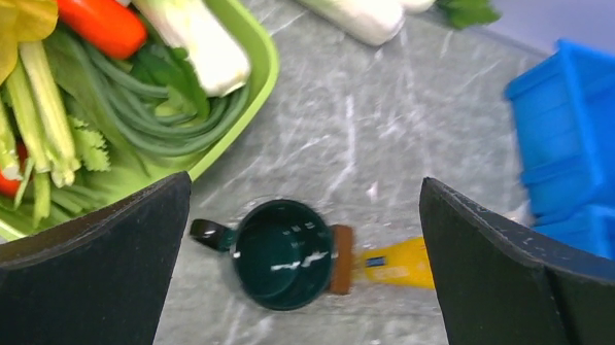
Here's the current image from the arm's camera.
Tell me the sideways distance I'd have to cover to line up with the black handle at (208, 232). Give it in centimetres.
8.5 cm left

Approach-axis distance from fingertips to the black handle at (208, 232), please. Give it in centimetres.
approx. 6.4 cm

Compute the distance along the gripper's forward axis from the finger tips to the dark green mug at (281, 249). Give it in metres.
approx. 0.087 m

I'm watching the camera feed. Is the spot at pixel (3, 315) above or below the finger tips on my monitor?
below

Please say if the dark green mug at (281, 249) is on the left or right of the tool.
left

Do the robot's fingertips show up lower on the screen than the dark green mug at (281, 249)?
no

